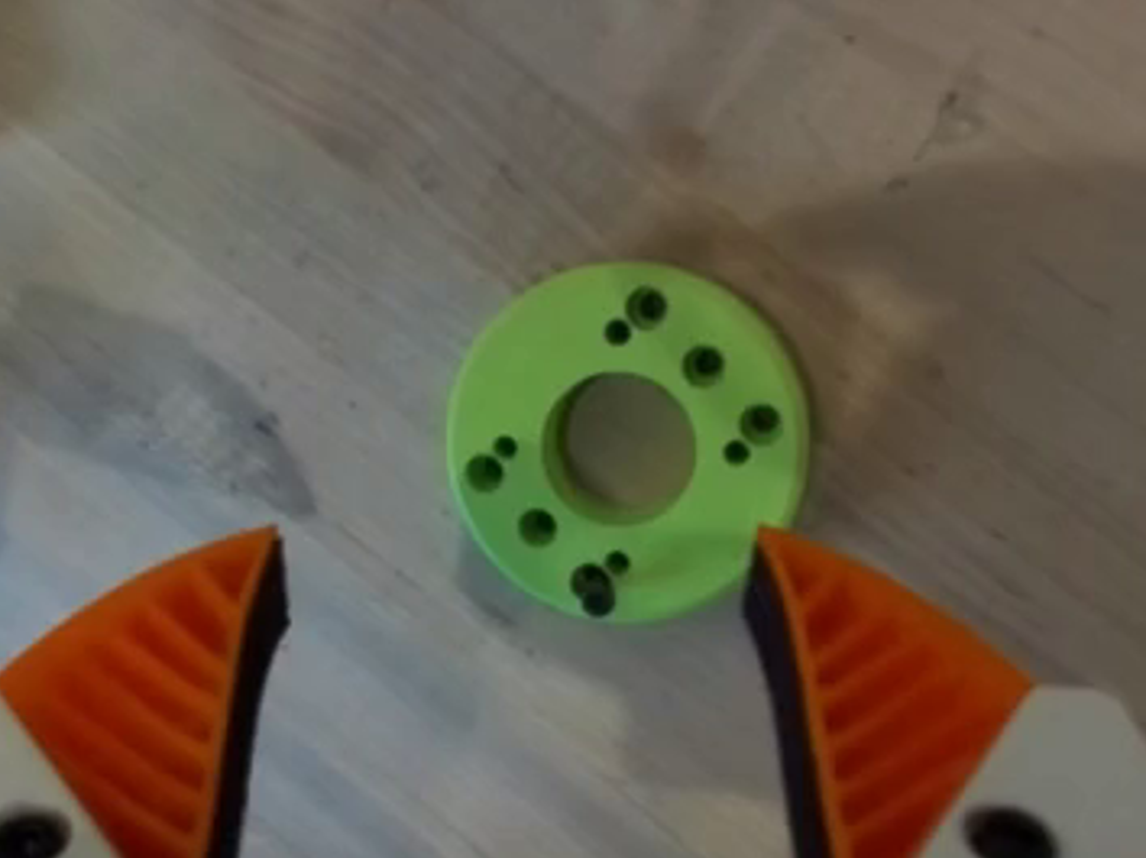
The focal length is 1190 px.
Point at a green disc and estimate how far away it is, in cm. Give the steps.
Position in the image: (613, 564)
Edges: (448, 441), (807, 441)
Span in pixels = 807 - 448 = 359 px
True span ~ 8.7 cm
Distance from the camera = focal length * true span / span in pixels = 1190 * 8.7 / 359 = 28.8 cm
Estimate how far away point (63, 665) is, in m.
0.144
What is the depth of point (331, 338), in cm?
31.9
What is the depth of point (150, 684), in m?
0.142
